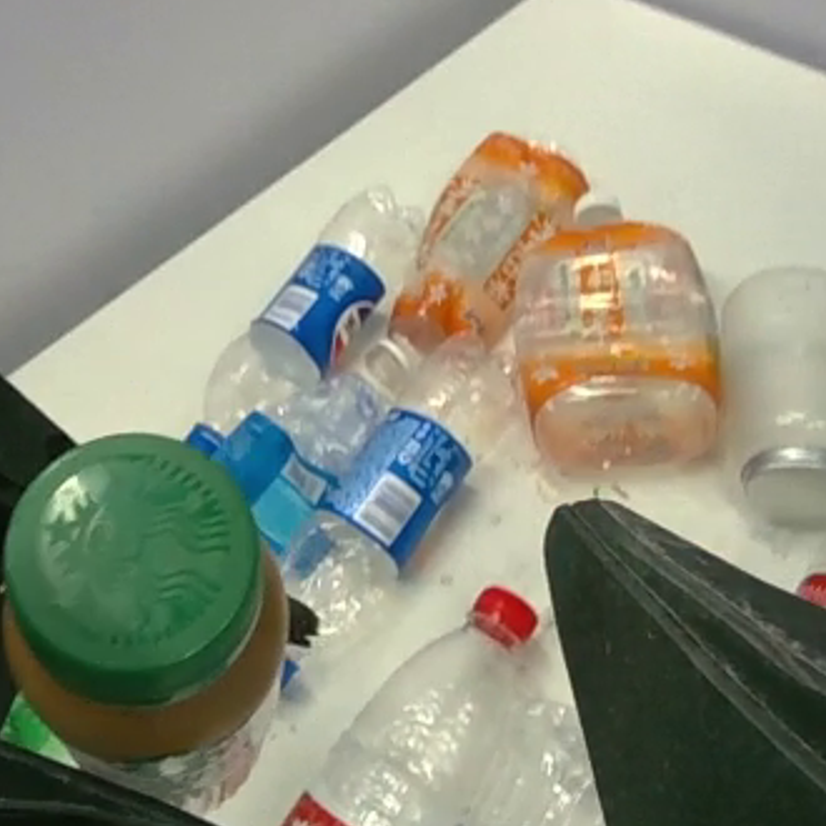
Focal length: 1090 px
From the wrist camera view, can you tell which is longer in reality, the orange bottle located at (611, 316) or the green cap located at (133, 549)?
The orange bottle

quick one: does the green cap located at (133, 549) move right or left to get to the orange bottle?
Right

Which vertical direction in the frame gets the orange bottle over to the green cap located at (133, 549)?
Down

To end up at the green cap located at (133, 549), does the orange bottle have to move farther from the camera or closer to it?
Closer

